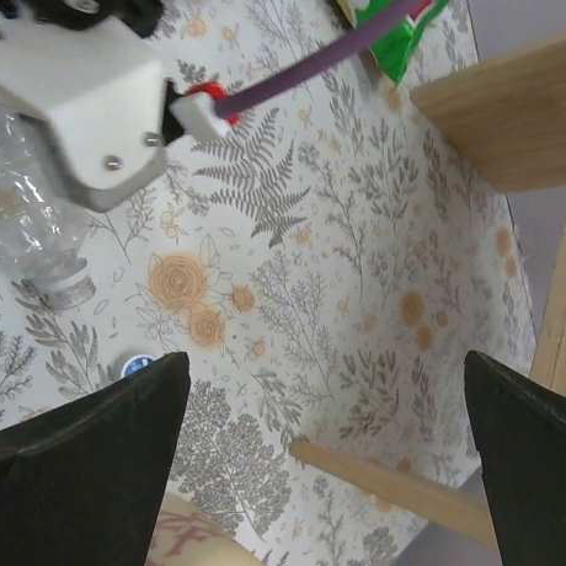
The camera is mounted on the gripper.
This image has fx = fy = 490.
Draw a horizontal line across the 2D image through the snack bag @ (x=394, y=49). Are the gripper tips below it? Yes.
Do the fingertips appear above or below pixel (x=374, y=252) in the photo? Below.
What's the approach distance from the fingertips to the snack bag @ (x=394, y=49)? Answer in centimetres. About 36.8 cm.
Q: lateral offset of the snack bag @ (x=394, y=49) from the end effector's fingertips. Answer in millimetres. Right by 57 mm.
